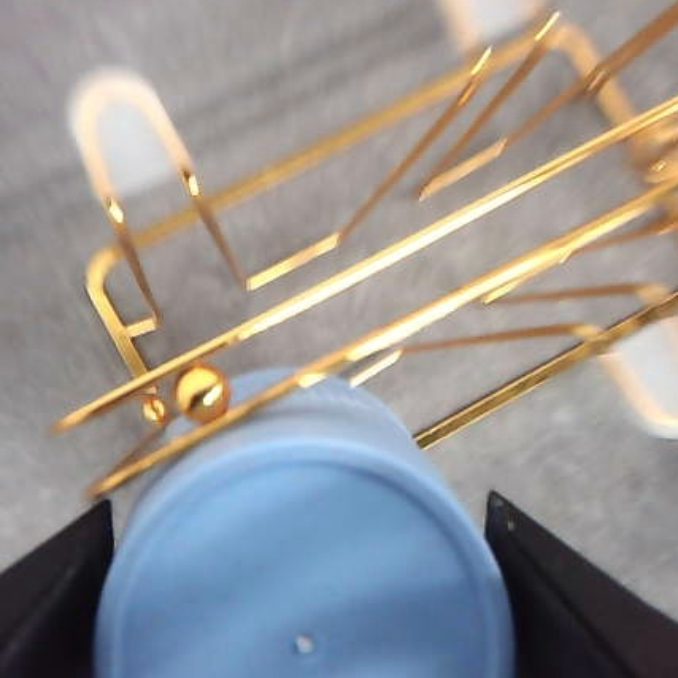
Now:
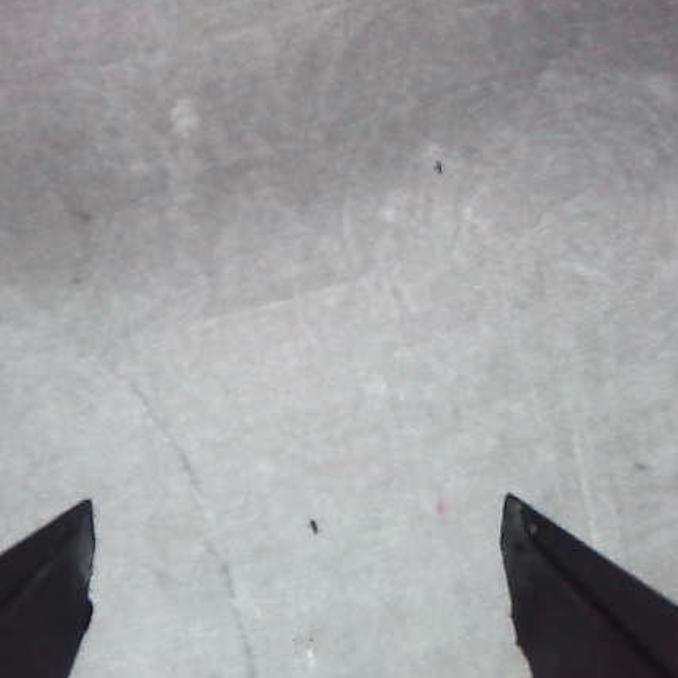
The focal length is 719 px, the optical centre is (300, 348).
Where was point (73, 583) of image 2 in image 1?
on the gripper
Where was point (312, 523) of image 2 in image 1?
out of view
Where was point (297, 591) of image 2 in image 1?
out of view
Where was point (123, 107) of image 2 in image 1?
out of view
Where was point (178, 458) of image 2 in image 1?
out of view
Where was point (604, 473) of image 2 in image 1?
out of view
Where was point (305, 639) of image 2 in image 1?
out of view
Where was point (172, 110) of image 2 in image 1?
out of view
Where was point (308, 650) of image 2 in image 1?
out of view
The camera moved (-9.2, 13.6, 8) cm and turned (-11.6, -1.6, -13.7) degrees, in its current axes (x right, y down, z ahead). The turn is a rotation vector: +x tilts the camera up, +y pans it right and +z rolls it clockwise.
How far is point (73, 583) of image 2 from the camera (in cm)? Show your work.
Same point in image 1: it moves with the camera, so can't triangulate
Estimated depth ≈ 11.0 cm
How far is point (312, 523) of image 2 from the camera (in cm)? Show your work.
Same point in image 1: out of view, so can't triangulate
Estimated depth ≈ 24.4 cm
